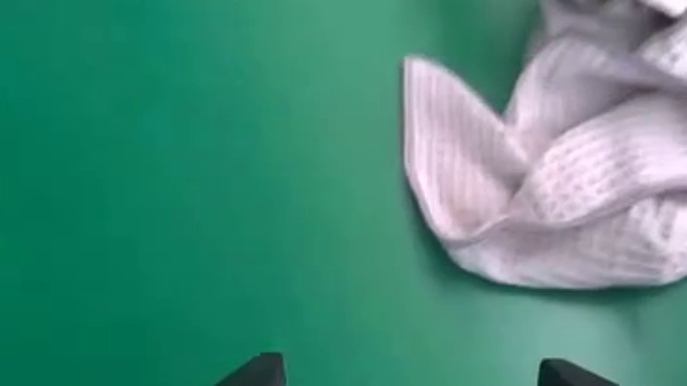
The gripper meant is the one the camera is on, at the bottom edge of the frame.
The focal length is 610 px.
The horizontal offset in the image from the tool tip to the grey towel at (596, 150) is 0.119 m to the right.
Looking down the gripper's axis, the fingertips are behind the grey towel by 0.235 m.
